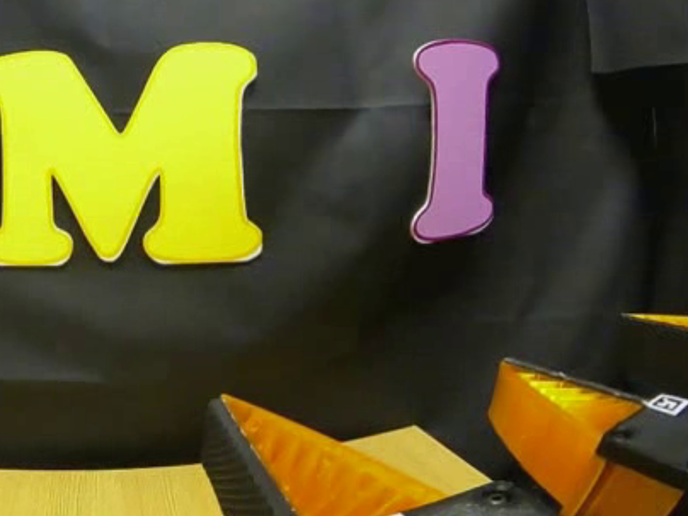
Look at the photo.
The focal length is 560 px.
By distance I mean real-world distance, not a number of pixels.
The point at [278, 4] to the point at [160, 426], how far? Straight line: 445 mm.
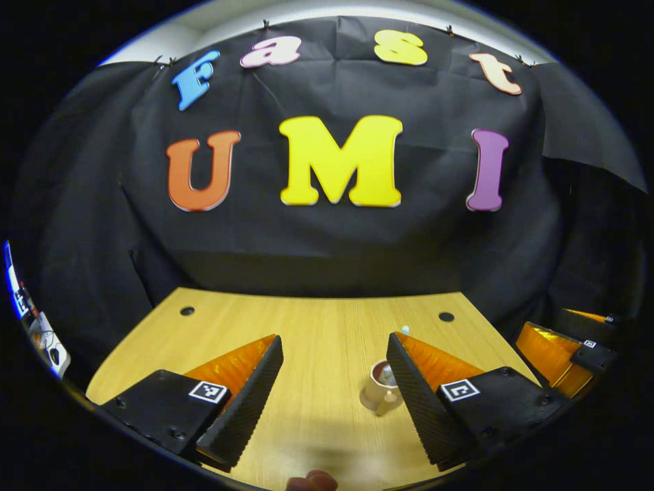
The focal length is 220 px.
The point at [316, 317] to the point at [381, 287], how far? Straight line: 186 mm.
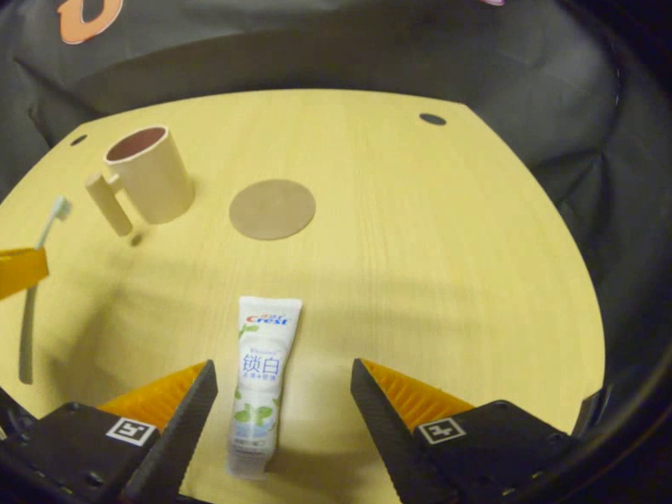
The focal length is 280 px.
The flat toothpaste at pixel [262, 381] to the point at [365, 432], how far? Straight line: 90 mm.
